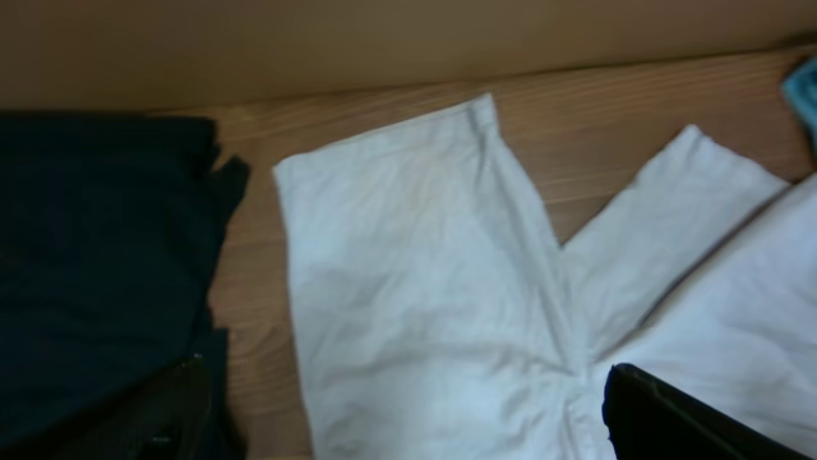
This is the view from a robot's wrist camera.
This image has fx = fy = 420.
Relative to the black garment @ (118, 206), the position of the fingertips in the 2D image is lower.
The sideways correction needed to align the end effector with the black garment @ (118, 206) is 12 inches to the left.
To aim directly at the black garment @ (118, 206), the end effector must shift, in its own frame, down.
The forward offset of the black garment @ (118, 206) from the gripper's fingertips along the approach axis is 12 inches.
